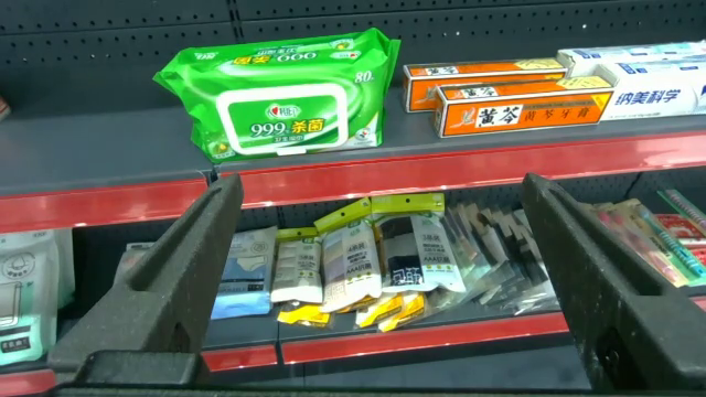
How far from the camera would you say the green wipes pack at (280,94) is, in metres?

0.314 metres

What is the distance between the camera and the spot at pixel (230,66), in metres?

0.310 metres

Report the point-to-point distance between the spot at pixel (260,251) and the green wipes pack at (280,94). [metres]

0.523 metres

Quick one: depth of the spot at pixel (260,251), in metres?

0.776 metres

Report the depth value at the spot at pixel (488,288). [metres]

0.774 metres

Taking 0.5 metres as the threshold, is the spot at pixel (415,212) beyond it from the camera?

Yes

